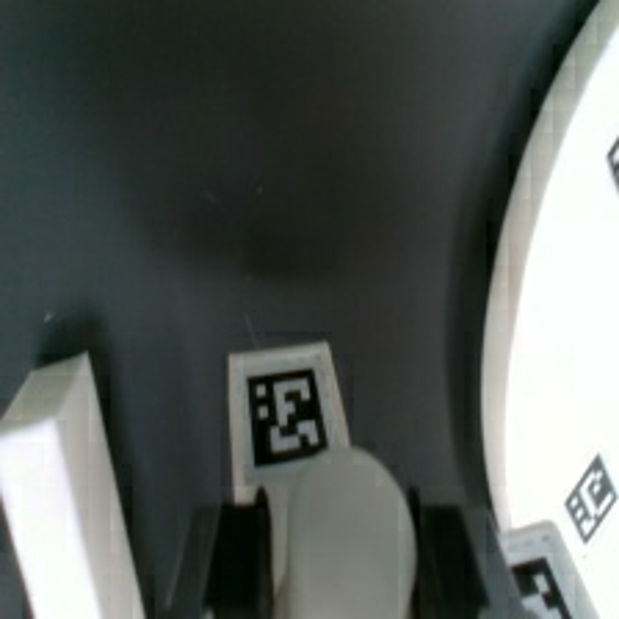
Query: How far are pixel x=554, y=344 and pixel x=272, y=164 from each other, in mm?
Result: That's roughly 122 mm.
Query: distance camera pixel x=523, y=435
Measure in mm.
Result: About 185 mm.
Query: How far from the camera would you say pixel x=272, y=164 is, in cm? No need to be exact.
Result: Depth: 16 cm.
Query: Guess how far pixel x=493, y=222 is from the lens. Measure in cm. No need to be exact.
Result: It's roughly 17 cm from the lens.
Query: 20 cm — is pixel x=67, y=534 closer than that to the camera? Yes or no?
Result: yes
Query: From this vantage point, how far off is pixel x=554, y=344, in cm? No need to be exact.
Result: I'd estimate 18 cm.
